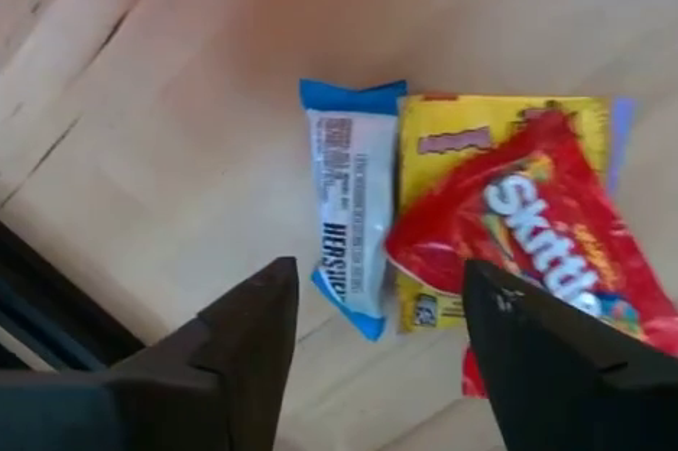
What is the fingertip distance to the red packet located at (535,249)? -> Approximately 5.6 centimetres.
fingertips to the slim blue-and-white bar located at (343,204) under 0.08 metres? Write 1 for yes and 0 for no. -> 1
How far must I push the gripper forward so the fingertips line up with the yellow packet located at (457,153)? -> That'd be 4.6 centimetres.
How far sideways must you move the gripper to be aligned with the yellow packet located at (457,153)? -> Around 2.5 centimetres to the right.
